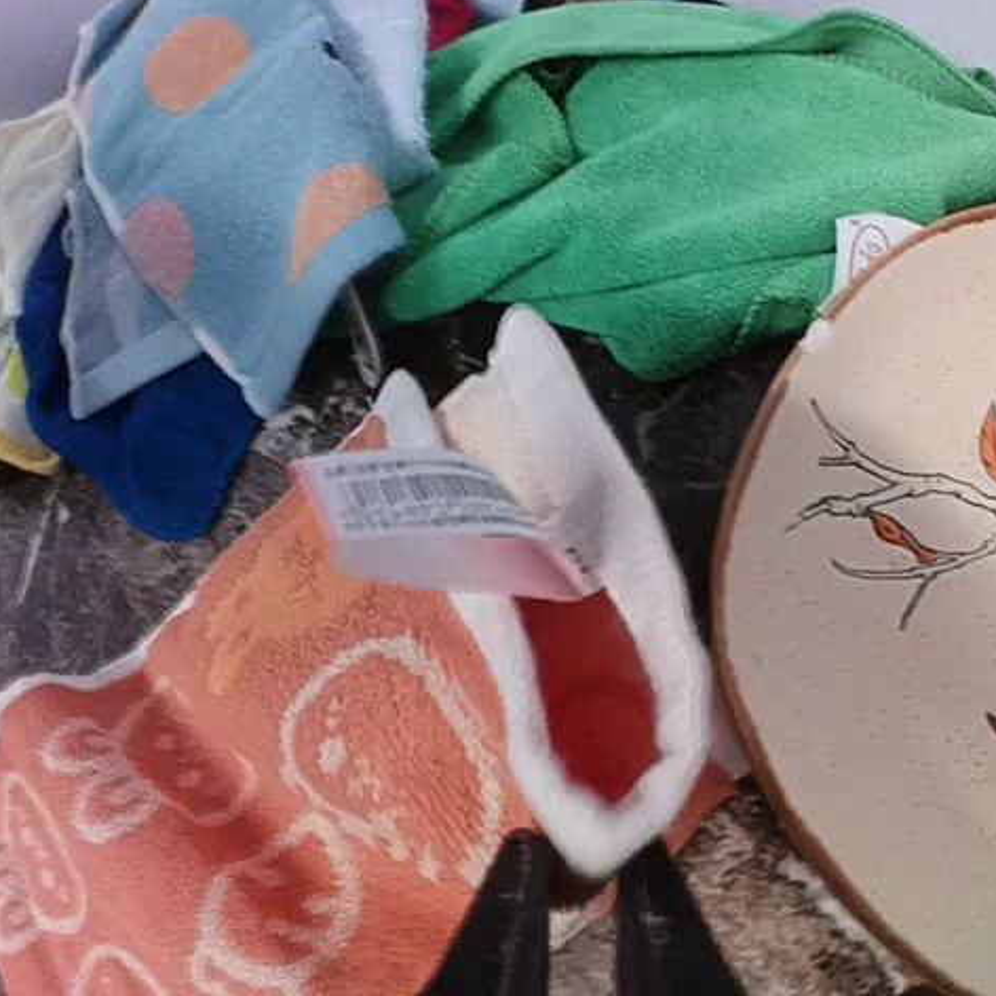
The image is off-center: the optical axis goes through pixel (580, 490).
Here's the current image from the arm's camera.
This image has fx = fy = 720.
Q1. What move, in centimetres along the camera axes (x right, y up, z backward), would bring the gripper's fingertips exactly to the white label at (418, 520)?
A1. -1.9, 4.9, 1.1

